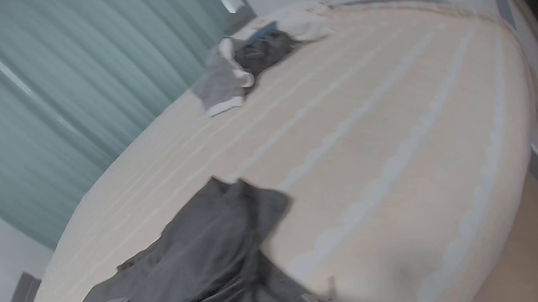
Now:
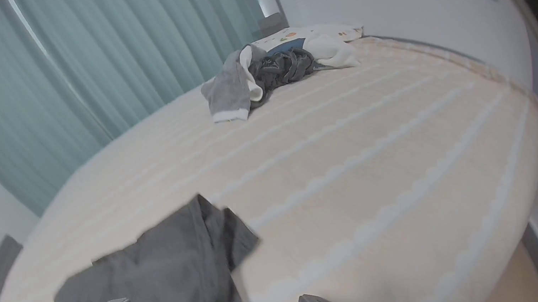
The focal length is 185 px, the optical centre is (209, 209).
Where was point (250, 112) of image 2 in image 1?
[244, 98]
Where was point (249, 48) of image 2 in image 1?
[227, 39]
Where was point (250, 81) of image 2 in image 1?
[236, 69]
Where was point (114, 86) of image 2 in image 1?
[103, 111]
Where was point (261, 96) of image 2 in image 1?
[250, 81]
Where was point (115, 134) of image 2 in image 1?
[114, 156]
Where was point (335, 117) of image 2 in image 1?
[327, 81]
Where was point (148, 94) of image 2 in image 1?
[137, 112]
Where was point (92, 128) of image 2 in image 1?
[90, 155]
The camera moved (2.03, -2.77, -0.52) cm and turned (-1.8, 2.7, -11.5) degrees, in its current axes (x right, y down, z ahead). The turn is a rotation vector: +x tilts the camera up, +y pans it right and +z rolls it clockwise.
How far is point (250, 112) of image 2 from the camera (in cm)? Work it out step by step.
In image 1: (244, 98)
Lens distortion: too large to triangulate
Estimated depth ≈ 38.9 cm
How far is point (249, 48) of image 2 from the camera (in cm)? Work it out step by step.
In image 1: (227, 39)
Lens distortion: too large to triangulate
Estimated depth ≈ 37.6 cm
